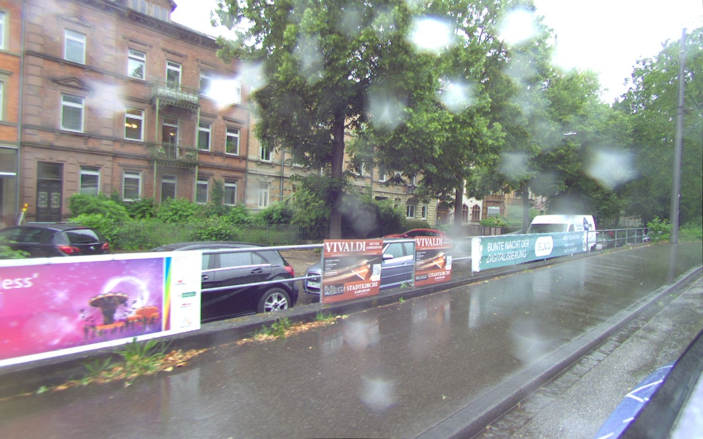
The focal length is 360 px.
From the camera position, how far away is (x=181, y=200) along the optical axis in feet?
72.4

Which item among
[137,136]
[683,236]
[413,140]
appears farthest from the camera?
[683,236]

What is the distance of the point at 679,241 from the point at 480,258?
70.0 ft

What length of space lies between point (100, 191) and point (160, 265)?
70.4 ft

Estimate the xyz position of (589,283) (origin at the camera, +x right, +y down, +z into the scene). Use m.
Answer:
(5.03, 1.36, 7.53)

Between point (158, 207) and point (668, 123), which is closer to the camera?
point (158, 207)

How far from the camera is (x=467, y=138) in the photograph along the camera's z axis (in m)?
13.0

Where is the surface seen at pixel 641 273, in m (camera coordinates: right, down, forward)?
(7.50, 1.42, 9.24)

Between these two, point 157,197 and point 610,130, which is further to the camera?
point 610,130

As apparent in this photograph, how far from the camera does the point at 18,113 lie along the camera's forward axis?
1859cm

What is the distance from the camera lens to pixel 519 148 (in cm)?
2111

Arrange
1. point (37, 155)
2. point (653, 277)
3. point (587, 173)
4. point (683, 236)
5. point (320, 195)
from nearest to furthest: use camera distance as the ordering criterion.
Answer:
point (653, 277)
point (320, 195)
point (37, 155)
point (683, 236)
point (587, 173)

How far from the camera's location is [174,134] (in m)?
24.2

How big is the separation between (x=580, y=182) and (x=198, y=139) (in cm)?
3307

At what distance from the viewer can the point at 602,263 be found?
34.5ft

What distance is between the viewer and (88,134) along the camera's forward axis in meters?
20.4

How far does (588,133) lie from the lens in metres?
26.6

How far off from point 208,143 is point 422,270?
22521 millimetres

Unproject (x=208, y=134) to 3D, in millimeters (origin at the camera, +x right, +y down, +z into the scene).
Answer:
(-9565, -5403, 25222)

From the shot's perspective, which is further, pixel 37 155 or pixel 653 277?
pixel 37 155

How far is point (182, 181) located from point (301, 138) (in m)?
10.1

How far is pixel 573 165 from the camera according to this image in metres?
27.3

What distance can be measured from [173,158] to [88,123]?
4.62m
